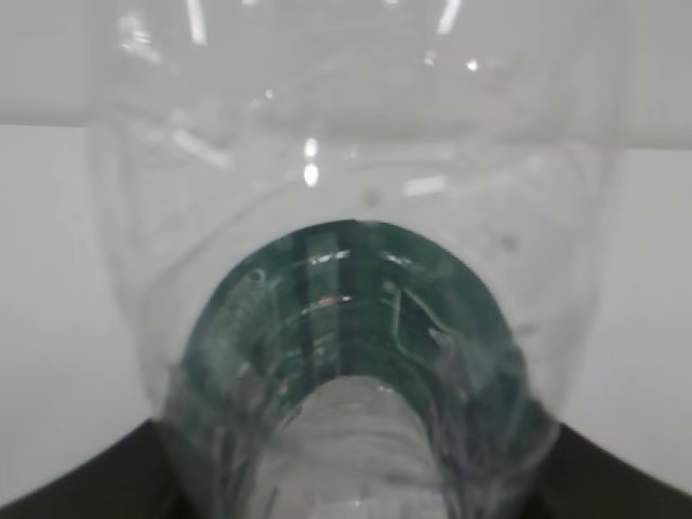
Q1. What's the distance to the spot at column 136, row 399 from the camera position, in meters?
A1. I'd estimate 0.190 m.

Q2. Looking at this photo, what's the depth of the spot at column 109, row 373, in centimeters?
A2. Somewhere near 20.1 cm.

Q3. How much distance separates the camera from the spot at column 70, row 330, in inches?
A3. 8.7 in or so.

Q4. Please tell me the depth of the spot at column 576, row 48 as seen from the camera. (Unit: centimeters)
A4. Roughly 33.3 cm from the viewpoint.

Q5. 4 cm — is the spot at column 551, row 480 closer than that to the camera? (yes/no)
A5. No.

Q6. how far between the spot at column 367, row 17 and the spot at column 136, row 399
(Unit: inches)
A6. That's roughly 10.4 in.

